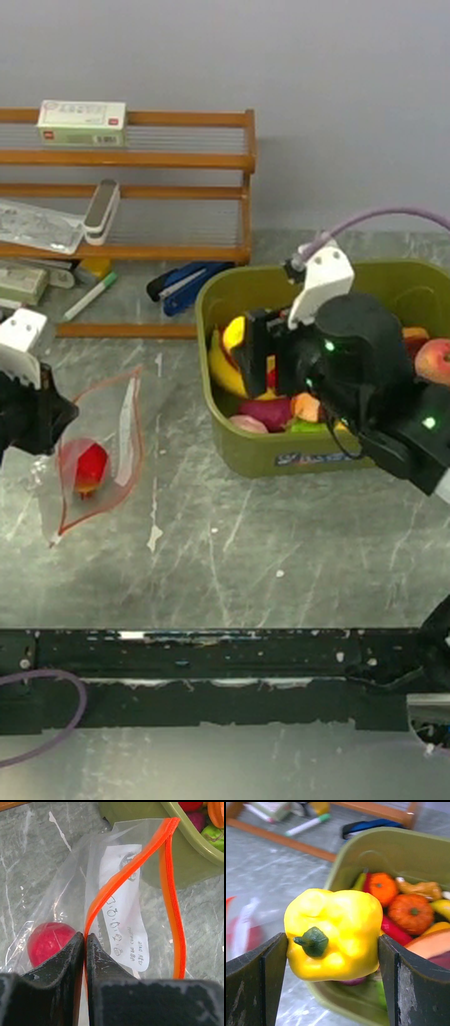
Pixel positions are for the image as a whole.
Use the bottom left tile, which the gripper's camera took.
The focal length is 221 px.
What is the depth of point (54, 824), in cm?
37.8
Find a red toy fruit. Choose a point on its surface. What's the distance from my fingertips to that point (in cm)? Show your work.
Where the fingertips would meet: at (84, 936), depth ≈ 14.9 cm
Red toy fruit: at (46, 940), depth ≈ 27.1 cm
Ahead = object depth - fingertip depth = 27.1 - 14.9 = 12.2 cm
Right of the fingertips ≈ -5.2 cm
Down from the fingertips ≈ 1.9 cm
Straight-line distance = √(ahead² + right² + down²) = √(12.2² + (-5.2)² + 1.9²) = 13.4 cm
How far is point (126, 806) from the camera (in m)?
0.306
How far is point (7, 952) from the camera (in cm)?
32.1
